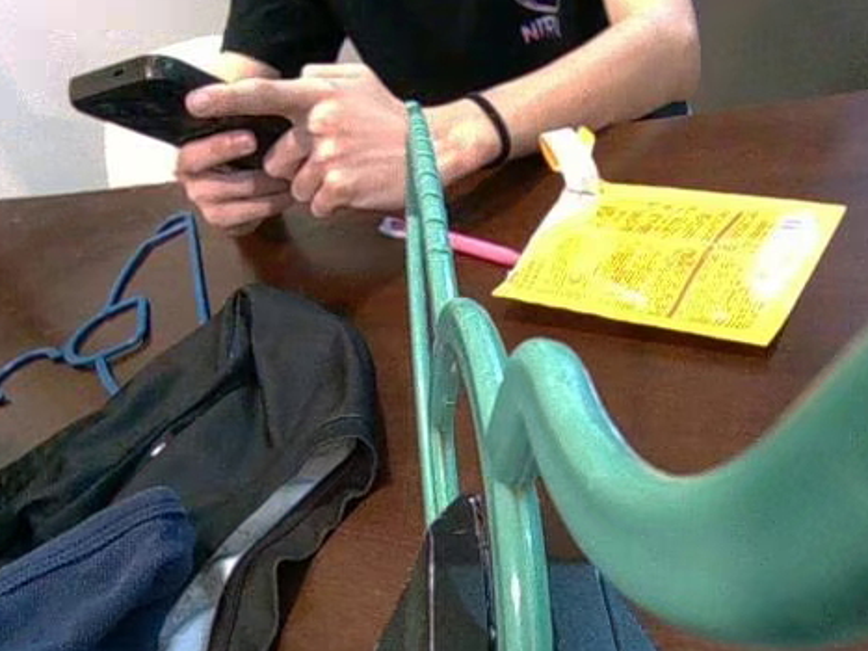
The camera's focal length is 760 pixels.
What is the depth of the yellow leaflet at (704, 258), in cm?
38.4
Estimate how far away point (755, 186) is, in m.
0.411
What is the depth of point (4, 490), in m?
0.399
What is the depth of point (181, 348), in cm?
43.1
